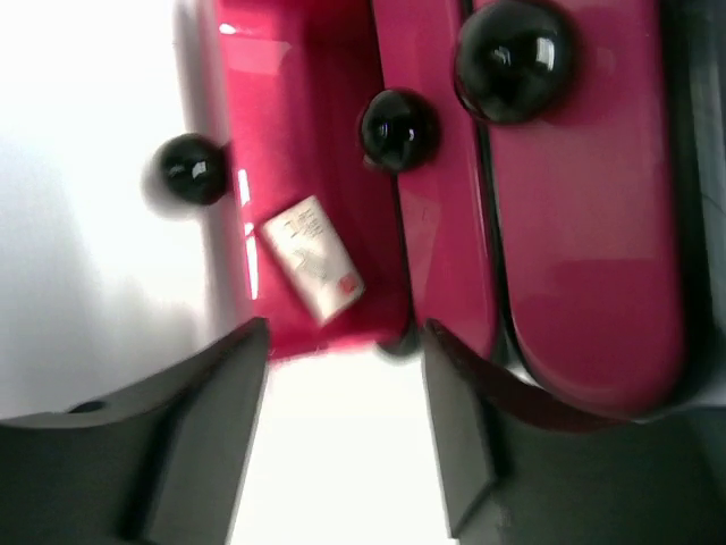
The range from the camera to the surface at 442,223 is 16.1 cm.
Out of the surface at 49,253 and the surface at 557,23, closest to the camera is the surface at 557,23.
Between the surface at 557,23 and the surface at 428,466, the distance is 25.1 cm.
